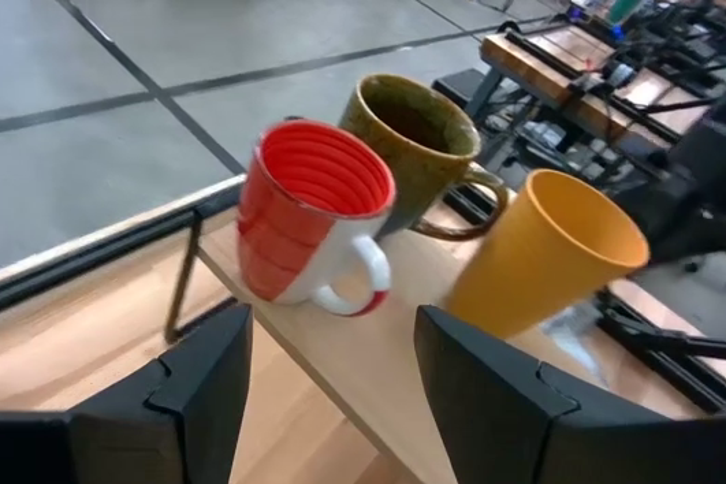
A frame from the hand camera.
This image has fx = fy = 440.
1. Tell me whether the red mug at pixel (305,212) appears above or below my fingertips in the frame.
Above
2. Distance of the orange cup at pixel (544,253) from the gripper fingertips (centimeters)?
Approx. 21.9 centimeters
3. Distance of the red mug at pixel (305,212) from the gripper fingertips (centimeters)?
Approx. 12.7 centimeters
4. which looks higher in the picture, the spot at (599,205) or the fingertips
The spot at (599,205)
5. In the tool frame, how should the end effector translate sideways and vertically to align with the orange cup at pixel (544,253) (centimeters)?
Right: 14.2 centimeters, down: 4.1 centimeters
